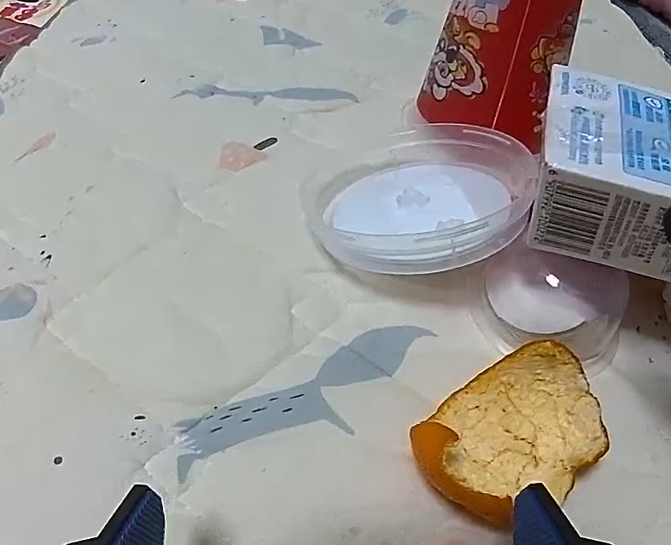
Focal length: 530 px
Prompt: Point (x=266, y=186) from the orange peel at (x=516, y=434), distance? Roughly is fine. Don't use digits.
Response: fifteen centimetres

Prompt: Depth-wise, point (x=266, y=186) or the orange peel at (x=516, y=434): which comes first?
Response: the orange peel at (x=516, y=434)

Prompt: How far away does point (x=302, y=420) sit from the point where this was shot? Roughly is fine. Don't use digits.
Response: sixteen centimetres

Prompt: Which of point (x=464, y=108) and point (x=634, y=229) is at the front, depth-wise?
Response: point (x=634, y=229)

